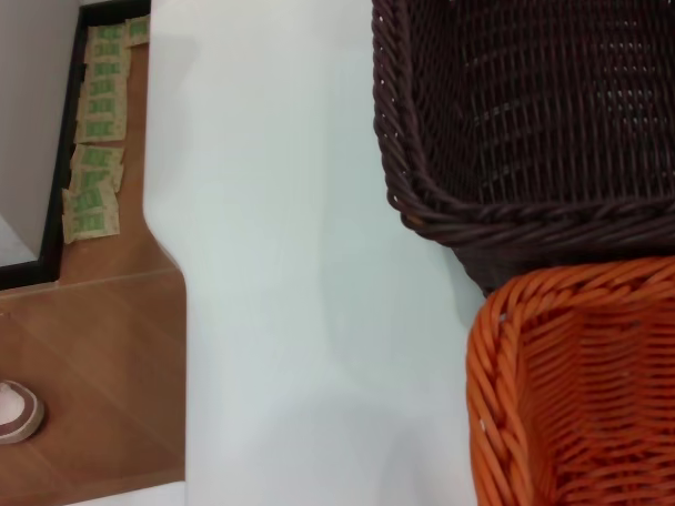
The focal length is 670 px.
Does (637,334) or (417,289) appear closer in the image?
(637,334)

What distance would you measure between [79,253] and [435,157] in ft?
3.95

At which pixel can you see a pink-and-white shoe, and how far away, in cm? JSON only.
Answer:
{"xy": [6, 412], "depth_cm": 113.9}

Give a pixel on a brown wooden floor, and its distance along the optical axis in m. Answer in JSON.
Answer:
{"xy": [86, 367], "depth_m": 1.206}

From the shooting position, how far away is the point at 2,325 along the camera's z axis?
50.13 inches

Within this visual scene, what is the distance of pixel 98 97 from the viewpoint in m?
1.60

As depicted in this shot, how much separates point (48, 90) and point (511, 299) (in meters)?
1.46

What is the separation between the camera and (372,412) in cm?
29.5

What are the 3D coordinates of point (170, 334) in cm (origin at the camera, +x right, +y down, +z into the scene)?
(-30.3, 14.8, 122.4)

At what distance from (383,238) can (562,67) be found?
15.1 cm

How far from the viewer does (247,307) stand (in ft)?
1.09

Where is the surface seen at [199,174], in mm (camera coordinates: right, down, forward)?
(-79, -45, 387)

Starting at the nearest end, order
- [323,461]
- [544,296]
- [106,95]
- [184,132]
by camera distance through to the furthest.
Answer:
[544,296] → [323,461] → [184,132] → [106,95]

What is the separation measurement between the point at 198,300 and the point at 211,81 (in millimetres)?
162

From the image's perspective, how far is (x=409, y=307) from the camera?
12.66 inches

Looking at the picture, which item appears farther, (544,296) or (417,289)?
(417,289)

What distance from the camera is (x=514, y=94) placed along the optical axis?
0.38 m

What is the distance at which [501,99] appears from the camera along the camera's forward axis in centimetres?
38.1

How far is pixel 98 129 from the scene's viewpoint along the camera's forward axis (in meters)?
1.54
